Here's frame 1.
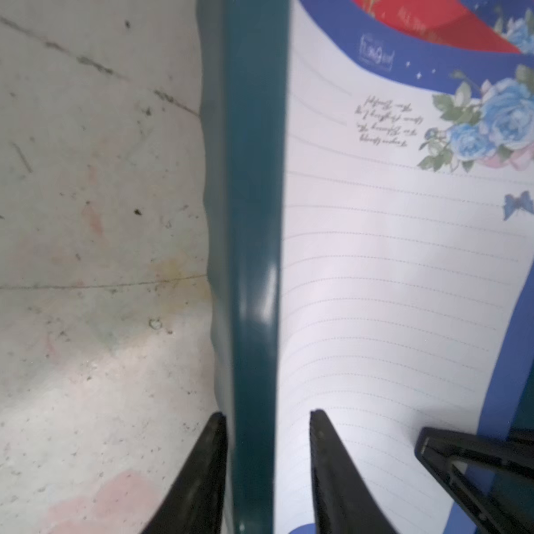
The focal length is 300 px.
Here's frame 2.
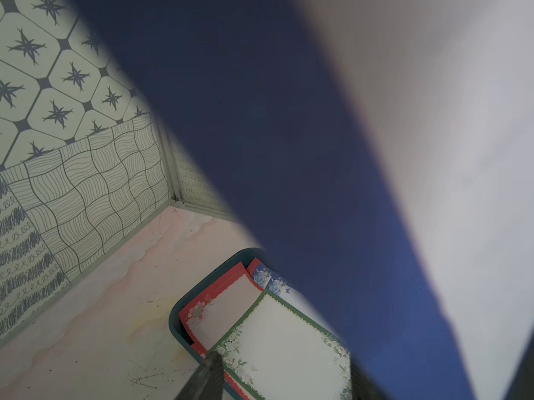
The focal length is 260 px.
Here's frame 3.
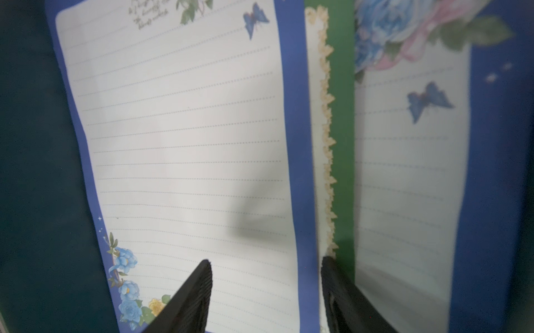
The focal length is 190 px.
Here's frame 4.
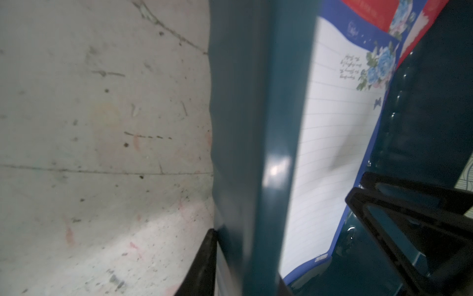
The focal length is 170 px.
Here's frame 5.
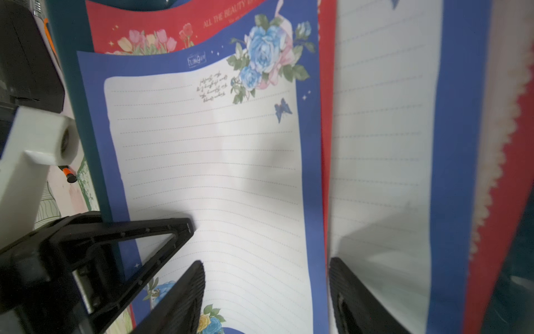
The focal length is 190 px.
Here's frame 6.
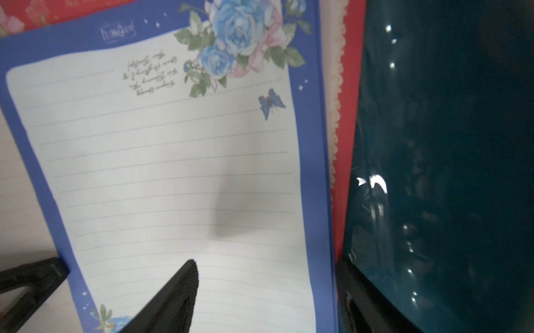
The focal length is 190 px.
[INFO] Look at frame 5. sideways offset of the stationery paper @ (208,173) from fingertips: left 1.7 inches
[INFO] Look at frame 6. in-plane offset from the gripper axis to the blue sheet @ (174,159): left 1.9 inches, up 1.8 inches
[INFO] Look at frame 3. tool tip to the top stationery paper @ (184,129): 3.2 inches
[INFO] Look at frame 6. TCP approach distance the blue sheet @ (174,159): 1.1 inches
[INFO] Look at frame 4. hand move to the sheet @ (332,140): right 2.9 inches, up 1.3 inches, forward 2.0 inches
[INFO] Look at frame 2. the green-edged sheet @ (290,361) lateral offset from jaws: right 0.3 inches
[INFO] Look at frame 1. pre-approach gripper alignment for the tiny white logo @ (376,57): right 1.4 inches, up 3.9 inches
